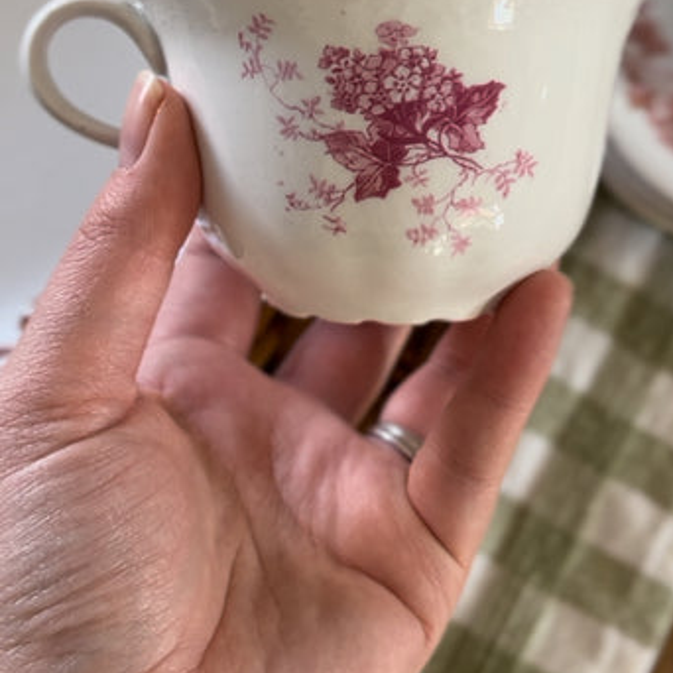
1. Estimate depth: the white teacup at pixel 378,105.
Approximately 13.0 in.
